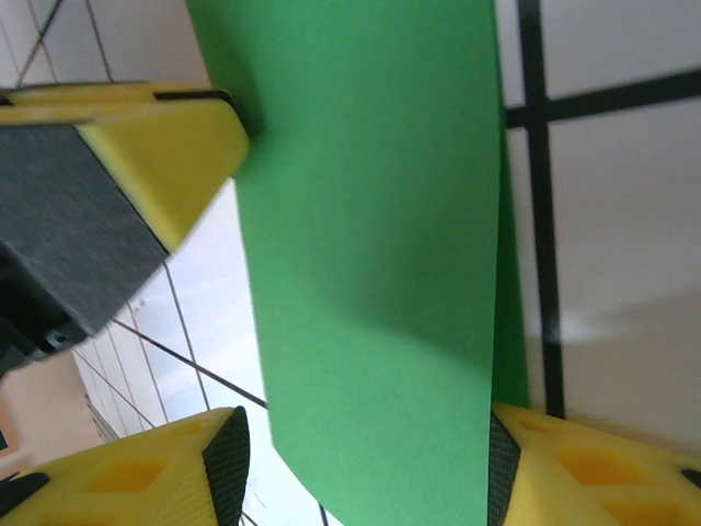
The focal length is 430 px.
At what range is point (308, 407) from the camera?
0.159 m

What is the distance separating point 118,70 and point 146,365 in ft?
0.719

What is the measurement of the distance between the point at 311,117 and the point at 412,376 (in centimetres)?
7.1

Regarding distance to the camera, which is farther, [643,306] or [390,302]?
[390,302]

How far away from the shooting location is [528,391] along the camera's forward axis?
9.1cm

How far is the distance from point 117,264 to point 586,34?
10.8 cm

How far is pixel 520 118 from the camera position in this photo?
0.075 metres

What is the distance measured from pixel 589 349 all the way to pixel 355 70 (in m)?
0.074

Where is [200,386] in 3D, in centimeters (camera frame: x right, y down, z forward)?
(-8.6, 6.8, 24.9)

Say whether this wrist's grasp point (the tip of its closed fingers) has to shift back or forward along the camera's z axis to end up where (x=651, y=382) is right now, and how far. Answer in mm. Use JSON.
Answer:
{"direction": "back", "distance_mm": 20}

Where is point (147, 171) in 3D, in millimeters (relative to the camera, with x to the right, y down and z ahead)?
(-47, -22, 101)

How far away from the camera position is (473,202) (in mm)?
85

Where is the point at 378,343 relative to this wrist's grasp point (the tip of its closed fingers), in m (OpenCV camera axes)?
(0.006, -0.014, 0.024)

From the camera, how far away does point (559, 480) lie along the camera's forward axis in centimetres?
6.2

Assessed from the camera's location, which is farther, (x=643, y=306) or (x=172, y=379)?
(x=172, y=379)

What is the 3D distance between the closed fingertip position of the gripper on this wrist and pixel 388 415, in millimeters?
33

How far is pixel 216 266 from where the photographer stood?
183 mm

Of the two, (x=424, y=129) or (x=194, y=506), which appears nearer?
(x=194, y=506)

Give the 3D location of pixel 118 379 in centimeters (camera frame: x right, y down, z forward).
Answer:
(-23.5, 11.4, 43.6)

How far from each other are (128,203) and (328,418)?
3.73 inches

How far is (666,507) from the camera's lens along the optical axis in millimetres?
57

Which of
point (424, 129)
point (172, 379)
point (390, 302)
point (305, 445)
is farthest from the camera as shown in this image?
point (172, 379)

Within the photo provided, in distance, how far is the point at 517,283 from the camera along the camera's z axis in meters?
0.085

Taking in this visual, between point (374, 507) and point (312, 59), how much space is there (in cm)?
13.9

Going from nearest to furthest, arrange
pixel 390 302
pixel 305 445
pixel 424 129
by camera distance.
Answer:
pixel 424 129
pixel 390 302
pixel 305 445

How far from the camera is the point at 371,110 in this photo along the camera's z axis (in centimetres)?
9.6

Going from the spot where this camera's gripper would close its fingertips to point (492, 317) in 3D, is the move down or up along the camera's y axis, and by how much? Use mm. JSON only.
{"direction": "up", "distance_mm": 24}
